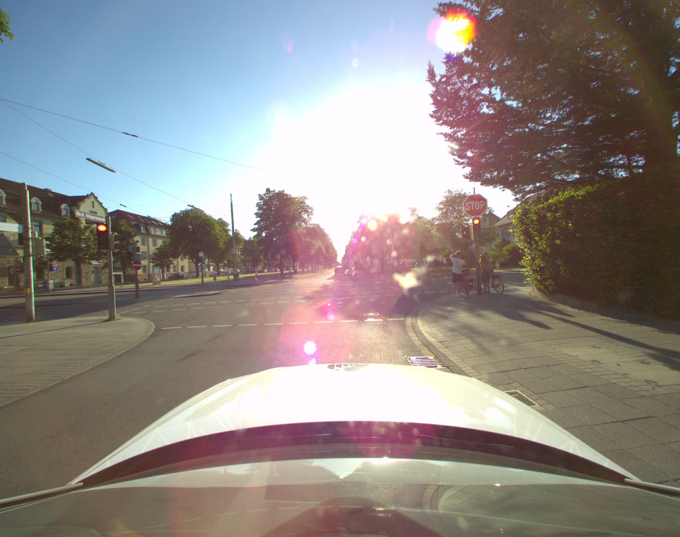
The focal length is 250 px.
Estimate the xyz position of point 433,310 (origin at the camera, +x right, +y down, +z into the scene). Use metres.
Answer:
(2.76, 1.34, 7.98)

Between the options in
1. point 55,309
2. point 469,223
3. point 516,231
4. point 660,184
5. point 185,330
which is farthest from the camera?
point 469,223

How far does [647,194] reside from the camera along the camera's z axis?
15.4ft

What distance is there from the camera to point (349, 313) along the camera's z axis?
321 inches

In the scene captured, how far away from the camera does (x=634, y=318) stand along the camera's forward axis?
5.12 metres

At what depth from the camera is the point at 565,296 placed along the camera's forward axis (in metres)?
7.00

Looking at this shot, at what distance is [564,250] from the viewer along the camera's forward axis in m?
6.55

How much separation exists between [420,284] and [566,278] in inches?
382

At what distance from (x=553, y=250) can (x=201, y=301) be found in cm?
1437

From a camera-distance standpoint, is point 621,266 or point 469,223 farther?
point 469,223

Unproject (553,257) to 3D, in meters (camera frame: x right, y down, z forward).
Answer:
(5.80, -0.25, 7.08)

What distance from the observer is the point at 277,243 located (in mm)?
35921

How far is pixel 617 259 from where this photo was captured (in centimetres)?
538

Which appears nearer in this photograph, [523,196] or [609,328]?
[609,328]

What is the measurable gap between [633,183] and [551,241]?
219 centimetres

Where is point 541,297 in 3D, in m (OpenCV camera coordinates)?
(6.34, 0.98, 8.18)

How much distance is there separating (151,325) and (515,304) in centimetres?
1067

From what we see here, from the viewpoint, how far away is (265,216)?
130 feet

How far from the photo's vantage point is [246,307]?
10.3 m

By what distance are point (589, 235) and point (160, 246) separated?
231 ft

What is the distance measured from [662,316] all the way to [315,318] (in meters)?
7.46

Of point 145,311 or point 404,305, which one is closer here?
point 404,305

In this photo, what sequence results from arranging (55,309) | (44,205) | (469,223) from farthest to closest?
1. (44,205)
2. (469,223)
3. (55,309)
